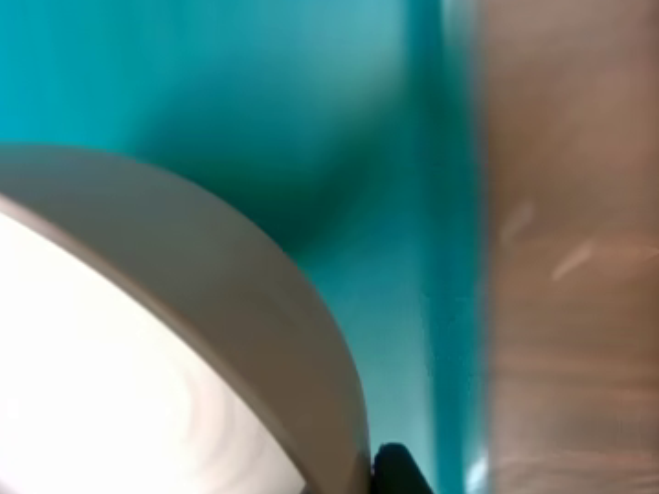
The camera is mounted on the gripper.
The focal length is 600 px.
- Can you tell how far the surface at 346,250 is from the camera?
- 0.186 m
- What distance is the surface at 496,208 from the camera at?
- 0.172 m
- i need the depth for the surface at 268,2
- 0.174 m
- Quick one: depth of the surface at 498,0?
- 0.159 m
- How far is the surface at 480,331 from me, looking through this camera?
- 0.182 m
